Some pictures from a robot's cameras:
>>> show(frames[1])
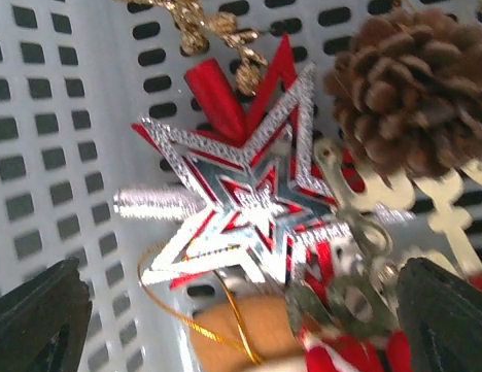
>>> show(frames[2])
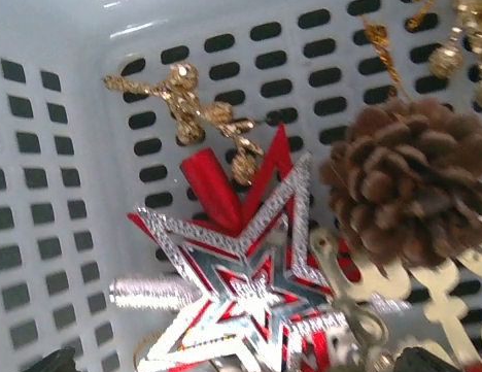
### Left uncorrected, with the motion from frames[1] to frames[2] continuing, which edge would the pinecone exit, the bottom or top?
Bottom

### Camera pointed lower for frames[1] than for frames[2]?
Yes

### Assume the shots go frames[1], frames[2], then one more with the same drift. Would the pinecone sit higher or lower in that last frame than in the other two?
Lower

